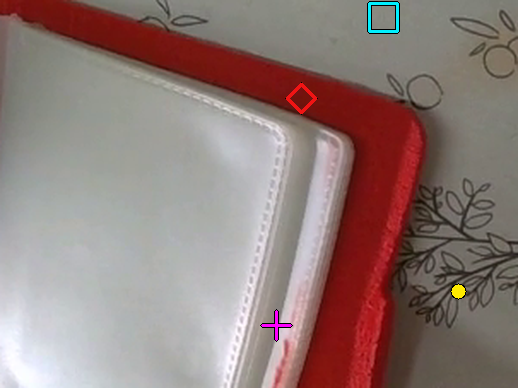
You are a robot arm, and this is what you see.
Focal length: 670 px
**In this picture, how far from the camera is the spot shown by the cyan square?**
10.6 cm.

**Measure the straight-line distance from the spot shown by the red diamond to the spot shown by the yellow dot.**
4.2 cm.

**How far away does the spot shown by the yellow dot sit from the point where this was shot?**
10.7 cm.

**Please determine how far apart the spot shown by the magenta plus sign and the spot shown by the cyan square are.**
5.6 cm.

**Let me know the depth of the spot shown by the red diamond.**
11.2 cm.

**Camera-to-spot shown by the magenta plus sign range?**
11.8 cm.

